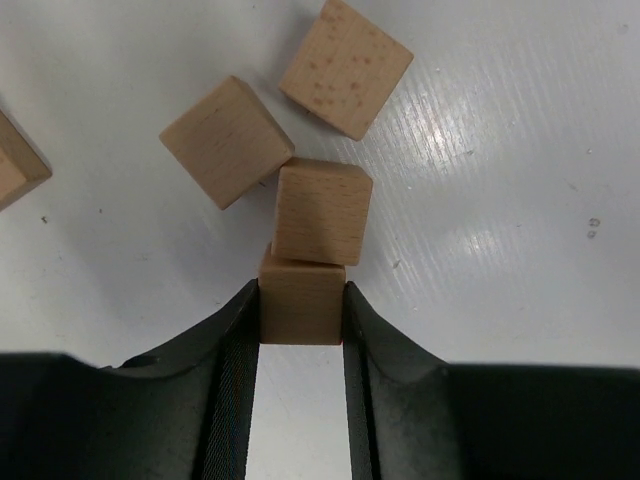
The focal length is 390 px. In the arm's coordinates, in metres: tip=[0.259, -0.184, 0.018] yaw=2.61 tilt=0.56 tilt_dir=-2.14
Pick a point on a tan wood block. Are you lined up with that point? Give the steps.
Tan wood block: pixel (23, 170)
Going straight down, the gripper lands at: (303, 289)
Error right in the picture ~ -0.098 m
Error up in the picture ~ 0.044 m
Picture right, in the arm's axes = (cos(yaw), sin(yaw)) = (cos(2.61), sin(2.61)) = (-0.862, 0.507)
Picture up, in the arm's axes = (-sin(yaw), cos(yaw)) = (-0.507, -0.862)
Move = error right * picture right + error up * picture up = -0.098 * (-0.862, 0.507) + 0.044 * (-0.507, -0.862) = (0.062, -0.088) m
Goal = tip + move = (0.259, -0.184) + (0.062, -0.088) = (0.321, -0.272) m
Distance to move = sqrt(0.062**2 + (-0.088)**2) = 0.108 m
Lined up (within 0.02 m)? 0.108 >= 0.02, so no
